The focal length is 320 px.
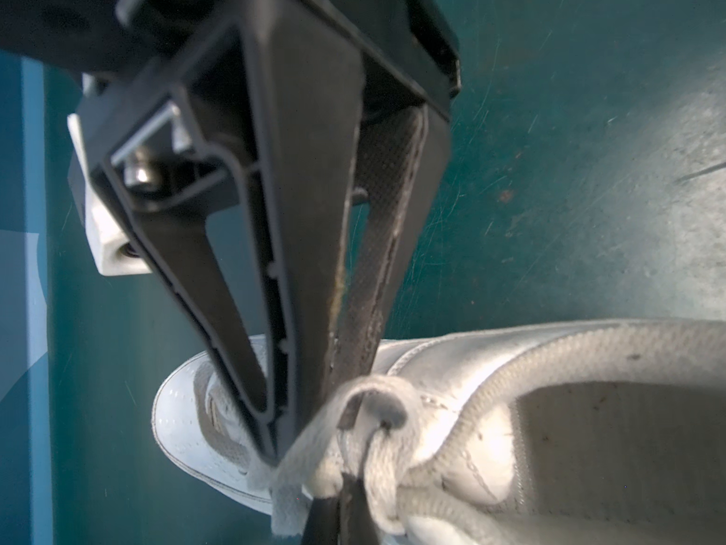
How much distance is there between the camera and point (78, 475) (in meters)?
0.274

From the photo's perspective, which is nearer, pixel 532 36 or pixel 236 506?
pixel 532 36

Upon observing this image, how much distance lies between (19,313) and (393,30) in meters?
0.428

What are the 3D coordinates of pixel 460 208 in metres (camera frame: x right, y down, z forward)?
(0.054, -0.032, 0.183)

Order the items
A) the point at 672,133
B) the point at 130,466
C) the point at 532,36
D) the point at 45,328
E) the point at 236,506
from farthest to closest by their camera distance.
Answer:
the point at 45,328 → the point at 130,466 → the point at 236,506 → the point at 532,36 → the point at 672,133

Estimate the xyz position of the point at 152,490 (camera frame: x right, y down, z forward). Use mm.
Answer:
(-177, 171, 241)

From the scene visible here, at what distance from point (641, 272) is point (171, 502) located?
0.340 m

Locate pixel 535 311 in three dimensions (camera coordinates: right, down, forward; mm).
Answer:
(87, 19, 166)

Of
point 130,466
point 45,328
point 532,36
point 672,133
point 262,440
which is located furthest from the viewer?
point 45,328

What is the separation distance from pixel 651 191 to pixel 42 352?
0.497 metres

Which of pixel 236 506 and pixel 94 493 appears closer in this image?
pixel 236 506

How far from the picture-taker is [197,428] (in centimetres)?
15.9

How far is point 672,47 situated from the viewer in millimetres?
161

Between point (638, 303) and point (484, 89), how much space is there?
12.6cm

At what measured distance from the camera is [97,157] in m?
0.070

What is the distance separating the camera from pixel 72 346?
29.3 centimetres

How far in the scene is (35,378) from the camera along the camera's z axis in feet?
0.957

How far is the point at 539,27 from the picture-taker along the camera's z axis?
7.09 inches

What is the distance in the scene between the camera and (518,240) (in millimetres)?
172

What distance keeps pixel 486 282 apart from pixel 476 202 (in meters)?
0.041

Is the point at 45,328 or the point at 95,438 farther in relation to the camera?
the point at 45,328

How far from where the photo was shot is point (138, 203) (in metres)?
0.072

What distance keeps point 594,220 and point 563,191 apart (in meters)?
0.019
